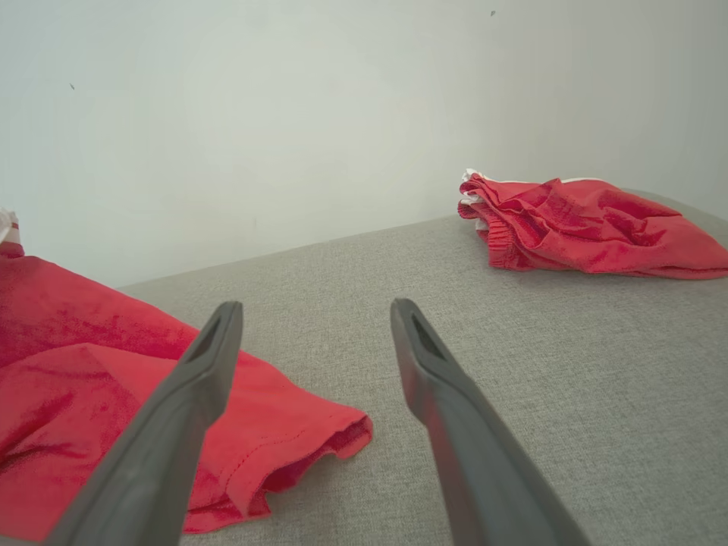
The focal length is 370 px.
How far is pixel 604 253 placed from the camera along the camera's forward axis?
0.27m

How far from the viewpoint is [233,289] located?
0.36 metres

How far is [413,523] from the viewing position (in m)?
0.16

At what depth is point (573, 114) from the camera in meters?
0.57

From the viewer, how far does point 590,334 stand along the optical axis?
239mm

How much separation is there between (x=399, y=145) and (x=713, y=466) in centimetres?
49.4

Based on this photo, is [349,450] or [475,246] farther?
[475,246]

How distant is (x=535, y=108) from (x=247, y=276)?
46.5 cm

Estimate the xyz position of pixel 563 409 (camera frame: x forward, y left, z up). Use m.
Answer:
(0.195, -0.103, -0.071)

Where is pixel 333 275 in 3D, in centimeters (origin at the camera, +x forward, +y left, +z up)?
(35.2, 3.0, -0.2)

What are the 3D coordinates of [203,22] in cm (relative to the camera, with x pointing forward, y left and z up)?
(47.5, 20.6, 32.3)

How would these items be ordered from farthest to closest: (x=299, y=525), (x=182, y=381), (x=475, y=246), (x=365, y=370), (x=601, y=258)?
(x=475, y=246) → (x=601, y=258) → (x=365, y=370) → (x=299, y=525) → (x=182, y=381)

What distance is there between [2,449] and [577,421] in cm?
33.0

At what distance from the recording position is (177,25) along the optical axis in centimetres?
47.4

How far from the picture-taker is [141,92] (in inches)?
19.63

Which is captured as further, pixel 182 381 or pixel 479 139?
pixel 479 139

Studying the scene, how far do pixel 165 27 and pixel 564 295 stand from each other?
55.7cm

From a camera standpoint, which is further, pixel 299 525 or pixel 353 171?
pixel 353 171

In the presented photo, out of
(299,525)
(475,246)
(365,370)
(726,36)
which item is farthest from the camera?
(726,36)

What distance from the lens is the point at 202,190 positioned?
1.839ft

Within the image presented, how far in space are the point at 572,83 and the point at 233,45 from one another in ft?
1.52

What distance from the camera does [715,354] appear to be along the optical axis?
214 millimetres

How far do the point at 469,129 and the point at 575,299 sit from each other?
0.37 metres
